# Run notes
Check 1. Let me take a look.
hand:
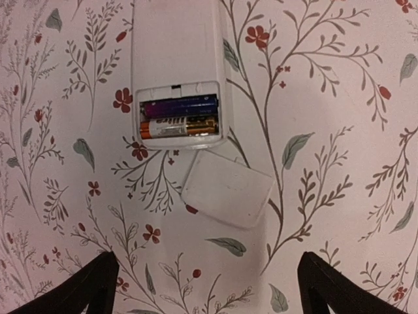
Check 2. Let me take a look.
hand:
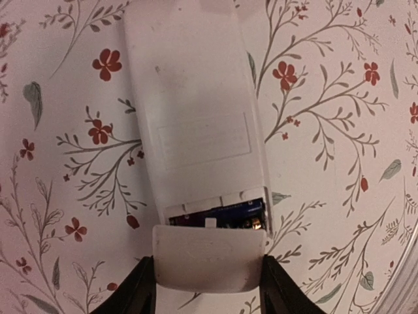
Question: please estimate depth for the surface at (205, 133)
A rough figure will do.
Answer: The camera is 9 cm from the surface at (205, 133).

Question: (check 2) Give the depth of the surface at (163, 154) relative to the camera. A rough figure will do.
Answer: Looks like 9 cm.

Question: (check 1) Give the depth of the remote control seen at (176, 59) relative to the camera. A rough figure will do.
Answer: About 11 cm.

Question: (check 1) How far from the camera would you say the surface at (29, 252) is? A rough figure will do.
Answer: Estimated at 18 cm.

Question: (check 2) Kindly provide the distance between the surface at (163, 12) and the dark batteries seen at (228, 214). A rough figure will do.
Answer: They're about 10 cm apart.

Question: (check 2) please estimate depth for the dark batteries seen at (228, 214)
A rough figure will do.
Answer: Roughly 10 cm from the viewpoint.

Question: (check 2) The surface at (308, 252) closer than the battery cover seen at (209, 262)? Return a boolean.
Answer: false

